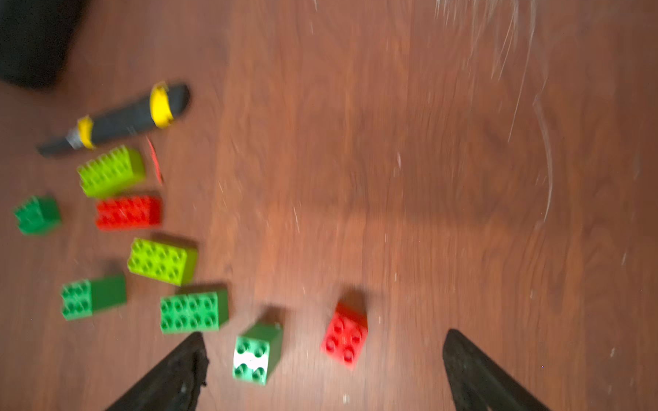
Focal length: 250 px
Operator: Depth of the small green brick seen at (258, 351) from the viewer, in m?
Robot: 0.215 m
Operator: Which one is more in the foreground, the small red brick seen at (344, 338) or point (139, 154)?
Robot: the small red brick seen at (344, 338)
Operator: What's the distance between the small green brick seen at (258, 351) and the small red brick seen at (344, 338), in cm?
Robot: 7.7 cm
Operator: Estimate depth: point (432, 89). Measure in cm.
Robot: 26.1 cm
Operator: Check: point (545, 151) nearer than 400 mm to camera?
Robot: yes
